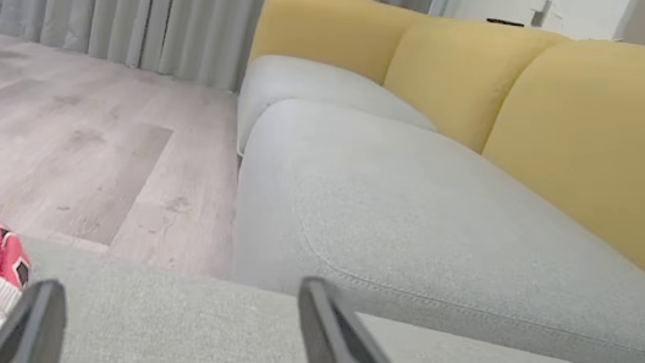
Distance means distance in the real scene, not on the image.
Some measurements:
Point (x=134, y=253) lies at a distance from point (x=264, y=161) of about 0.36 metres.
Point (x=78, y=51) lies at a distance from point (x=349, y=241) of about 3.29 metres.
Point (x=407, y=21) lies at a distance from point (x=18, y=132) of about 1.78 metres.
